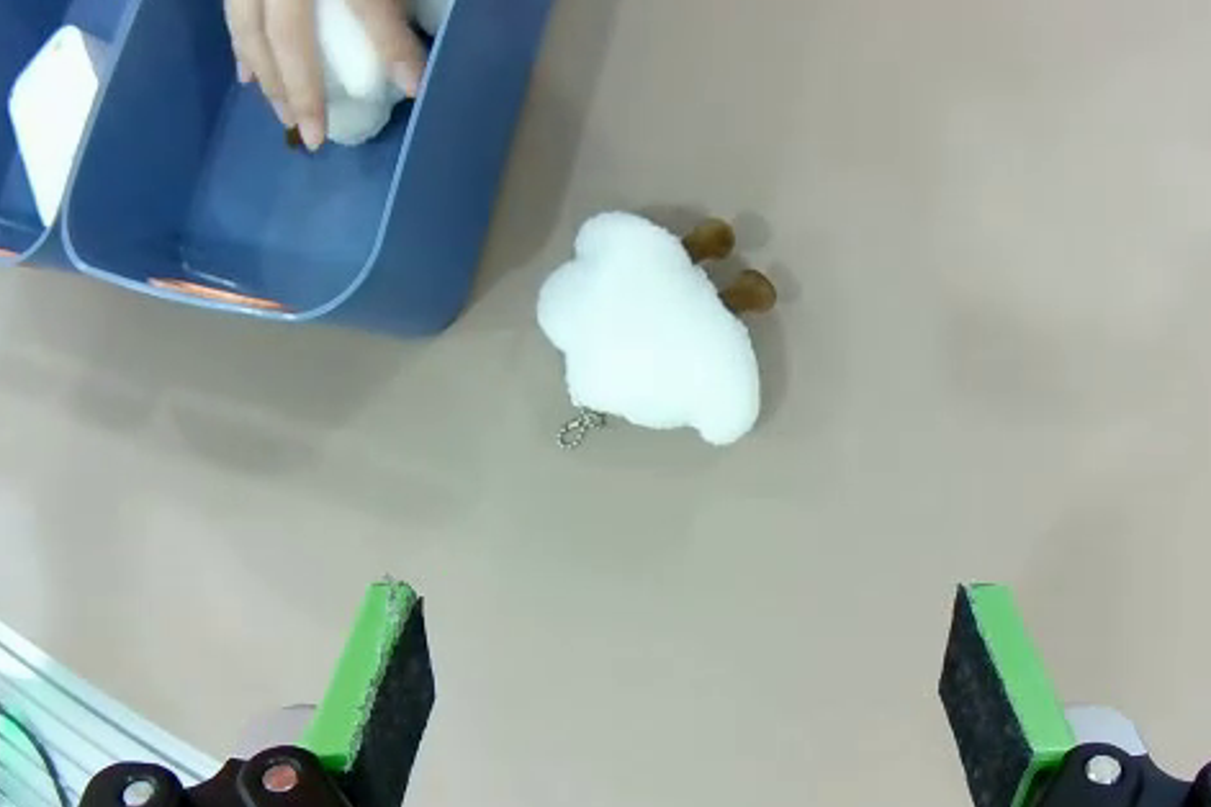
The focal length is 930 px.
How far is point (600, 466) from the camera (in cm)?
40.6
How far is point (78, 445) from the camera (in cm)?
48.7
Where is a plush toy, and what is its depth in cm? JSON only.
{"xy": [649, 337], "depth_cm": 36.3}
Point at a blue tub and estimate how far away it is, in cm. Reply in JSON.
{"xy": [199, 209], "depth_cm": 47.1}
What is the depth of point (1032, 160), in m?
0.379
